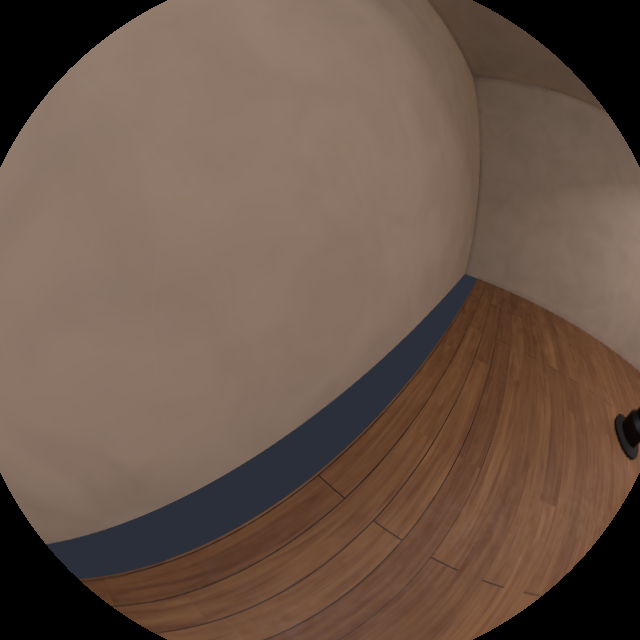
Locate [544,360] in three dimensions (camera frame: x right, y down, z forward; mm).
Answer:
(1724, 311, 964)

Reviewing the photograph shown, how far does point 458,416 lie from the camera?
2.535 feet

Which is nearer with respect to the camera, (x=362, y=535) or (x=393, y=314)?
(x=362, y=535)

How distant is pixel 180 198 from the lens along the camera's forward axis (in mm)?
254

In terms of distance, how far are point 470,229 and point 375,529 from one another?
2.804m

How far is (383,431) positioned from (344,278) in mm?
624

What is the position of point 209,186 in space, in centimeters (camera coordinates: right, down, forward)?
(-18.7, -22.6, 27.8)

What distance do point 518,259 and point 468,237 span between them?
81.5 cm

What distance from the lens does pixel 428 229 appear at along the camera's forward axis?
965 mm

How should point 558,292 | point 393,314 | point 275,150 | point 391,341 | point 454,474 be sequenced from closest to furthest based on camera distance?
point 275,150 < point 454,474 < point 393,314 < point 391,341 < point 558,292

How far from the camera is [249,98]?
0.226 metres

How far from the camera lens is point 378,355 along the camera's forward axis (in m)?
1.077

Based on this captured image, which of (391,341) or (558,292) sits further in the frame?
(558,292)

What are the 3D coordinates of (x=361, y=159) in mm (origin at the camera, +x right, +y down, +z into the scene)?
(117, -451, 475)

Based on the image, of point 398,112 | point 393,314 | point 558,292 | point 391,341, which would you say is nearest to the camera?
point 398,112

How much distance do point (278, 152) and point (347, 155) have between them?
213 mm

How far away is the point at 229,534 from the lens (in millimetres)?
395

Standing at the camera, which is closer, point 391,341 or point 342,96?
point 342,96

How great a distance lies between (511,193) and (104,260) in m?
3.309

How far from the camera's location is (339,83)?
30.3 centimetres

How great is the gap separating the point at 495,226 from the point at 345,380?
274.3 cm

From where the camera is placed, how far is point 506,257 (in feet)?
6.300

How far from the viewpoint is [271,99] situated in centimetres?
25.1
